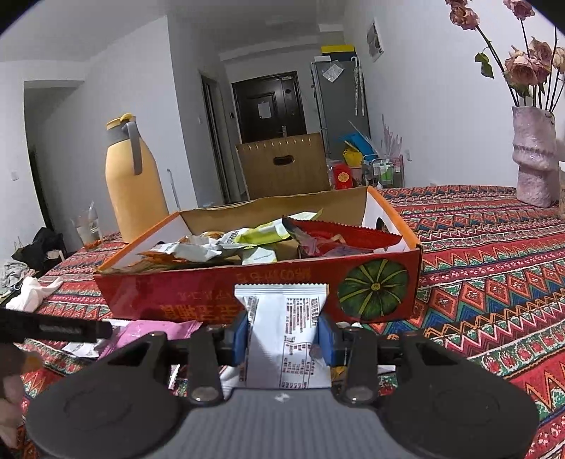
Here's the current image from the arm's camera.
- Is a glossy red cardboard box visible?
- Yep.
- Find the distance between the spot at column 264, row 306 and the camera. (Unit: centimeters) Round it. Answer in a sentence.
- In camera coordinates, the spot at column 264, row 306 has a depth of 14 centimeters.
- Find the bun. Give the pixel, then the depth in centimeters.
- I can't answer that: there isn't a bun in the photo.
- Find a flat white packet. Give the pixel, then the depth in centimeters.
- column 286, row 339, 12 centimeters
